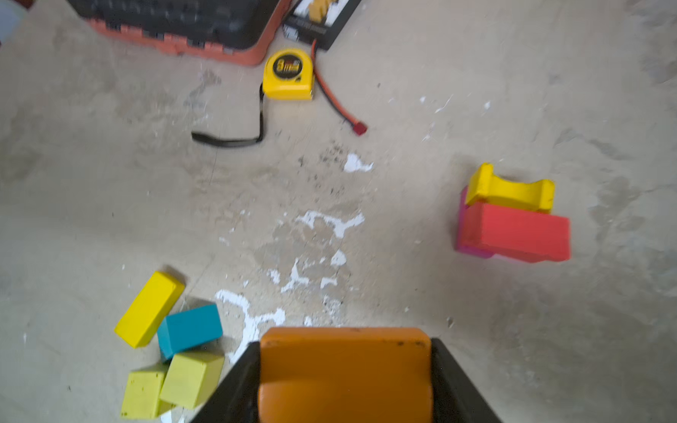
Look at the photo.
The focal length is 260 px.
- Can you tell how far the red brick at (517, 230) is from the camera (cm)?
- The red brick at (517, 230) has a depth from the camera of 18.5cm.
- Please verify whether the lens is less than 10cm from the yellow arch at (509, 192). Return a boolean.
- False
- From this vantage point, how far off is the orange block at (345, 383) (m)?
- From the viewpoint of this photo, the orange block at (345, 383) is 0.081m away.
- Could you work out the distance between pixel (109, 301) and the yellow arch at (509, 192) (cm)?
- The 3D distance between pixel (109, 301) and the yellow arch at (509, 192) comes to 38.8cm.
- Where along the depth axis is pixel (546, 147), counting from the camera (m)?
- Along the camera's viewing axis, pixel (546, 147) is 0.268m out.
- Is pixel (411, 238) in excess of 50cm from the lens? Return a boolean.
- False
